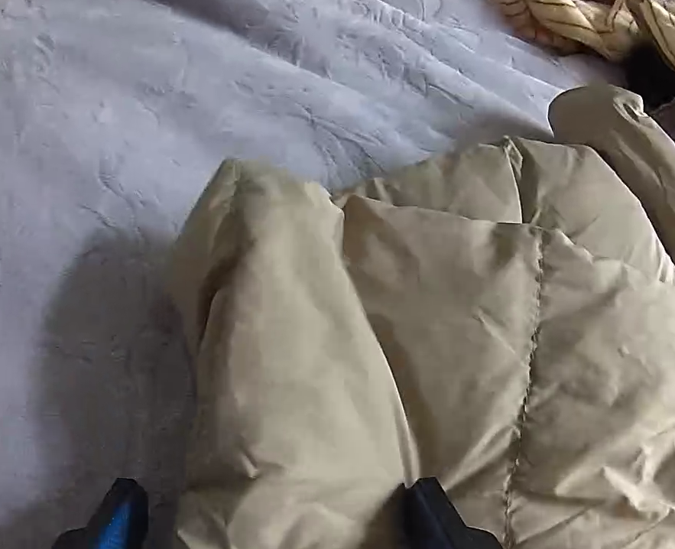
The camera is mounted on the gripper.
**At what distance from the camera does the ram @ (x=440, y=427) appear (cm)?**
I don't see the ram anywhere in the frame.

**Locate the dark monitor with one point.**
I don't see any dark monitor in this image.

